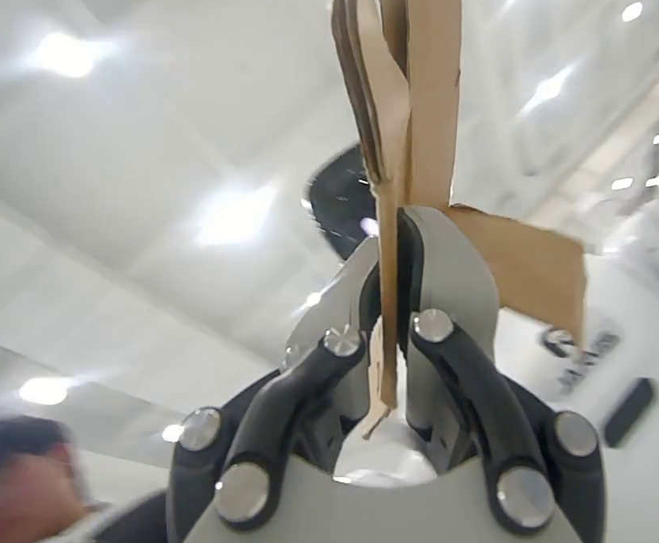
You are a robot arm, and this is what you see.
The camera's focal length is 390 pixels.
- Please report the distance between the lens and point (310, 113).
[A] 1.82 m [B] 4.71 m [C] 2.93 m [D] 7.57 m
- [B] 4.71 m
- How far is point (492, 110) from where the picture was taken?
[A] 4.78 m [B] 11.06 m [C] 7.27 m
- [A] 4.78 m
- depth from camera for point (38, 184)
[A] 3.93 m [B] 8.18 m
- [A] 3.93 m
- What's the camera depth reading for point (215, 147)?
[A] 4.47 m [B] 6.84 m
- [A] 4.47 m
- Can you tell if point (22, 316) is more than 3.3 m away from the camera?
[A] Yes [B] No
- [A] Yes
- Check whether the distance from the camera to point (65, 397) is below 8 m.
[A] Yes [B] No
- [A] Yes
